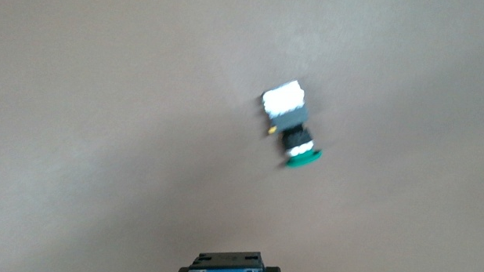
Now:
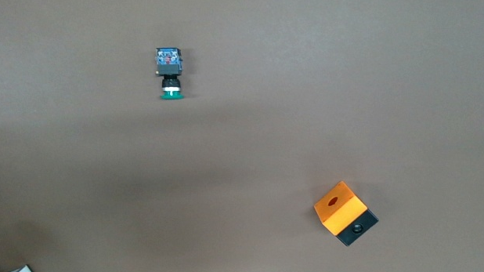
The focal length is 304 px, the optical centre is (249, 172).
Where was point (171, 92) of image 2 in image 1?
[303, 154]
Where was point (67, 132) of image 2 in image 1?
[155, 263]
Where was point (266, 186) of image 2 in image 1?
[474, 238]
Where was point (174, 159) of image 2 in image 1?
[322, 248]
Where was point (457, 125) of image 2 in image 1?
out of view
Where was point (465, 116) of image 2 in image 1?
out of view
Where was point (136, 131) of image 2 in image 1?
[255, 227]
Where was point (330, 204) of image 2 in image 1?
out of view
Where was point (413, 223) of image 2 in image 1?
out of view
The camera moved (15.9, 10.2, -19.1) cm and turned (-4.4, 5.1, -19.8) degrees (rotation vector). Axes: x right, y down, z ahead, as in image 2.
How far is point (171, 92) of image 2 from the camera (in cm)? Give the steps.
Match in image 1: (303, 154)
Lens distortion: small
Corrected for the turn = (303, 154) rotated by (4.4, -5.1, 19.8) degrees = (283, 146)
Parallax in x = 283 - 171 = 112 px
Pixels from centre = 283 - 249 = 34 px
Depth = (focal length · move right - pixels from centre · move ahead) / parallax = (304 · 15.9 - 34 · (-19.1)) / 112 = (4833.6 - (-649.4)) / 112 = 5483 / 112 = 49.0 cm
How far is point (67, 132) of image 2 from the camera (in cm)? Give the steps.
Match in image 1: (155, 263)
Lens distortion: small
Corrected for the turn = (155, 263) rotated by (4.4, -5.1, 19.8) degrees = (105, 199)
Parallax in y = 199 - 132 = 67 px
Pixels from centre = 199 - 172 = 27 px
Depth = (focal length · move down - pixels from centre · move ahead) / parallax = (304 · 10.2 - 27 · (-19.1)) / 67 = (3100.8 - (-515.7)) / 67 = 3616.5 / 67 = 54.0 cm
